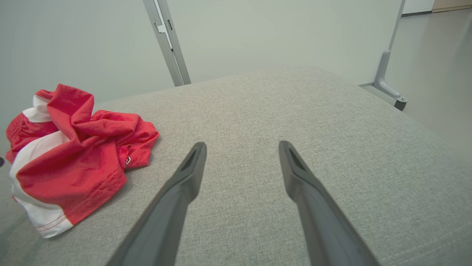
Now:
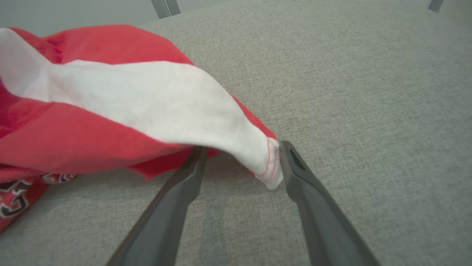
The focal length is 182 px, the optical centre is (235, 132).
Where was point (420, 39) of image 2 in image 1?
[333, 100]
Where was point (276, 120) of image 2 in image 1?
[252, 139]
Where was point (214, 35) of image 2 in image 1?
[219, 98]
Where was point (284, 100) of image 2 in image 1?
[257, 130]
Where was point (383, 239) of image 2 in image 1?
hidden
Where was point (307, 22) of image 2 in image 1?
[273, 92]
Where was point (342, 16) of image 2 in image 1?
[293, 88]
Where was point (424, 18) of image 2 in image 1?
[341, 88]
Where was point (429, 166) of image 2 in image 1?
[324, 156]
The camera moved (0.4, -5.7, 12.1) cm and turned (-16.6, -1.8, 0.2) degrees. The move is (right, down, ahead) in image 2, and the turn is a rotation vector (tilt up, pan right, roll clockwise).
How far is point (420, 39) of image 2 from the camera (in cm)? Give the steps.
Match in image 1: (333, 100)
Lens distortion: too large to triangulate
Depth by eye ≈ 16.9 cm
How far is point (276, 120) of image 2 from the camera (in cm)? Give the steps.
Match in image 1: (252, 139)
Lens distortion: small
Corrected for the turn = (252, 139) rotated by (16.6, 1.8, -0.2) degrees = (258, 85)
Parallax in y = 85 - 120 = -35 px
Pixels from centre = 85 - 132 = -47 px
Depth = (focal length * move down - pixels from centre * move ahead) / parallax = (182 * (-5.7) - (-47) * 12.1) / (-35) = (-1037.4 - (-568.7)) / (-35) = -468.7 / (-35) = 13.4 cm
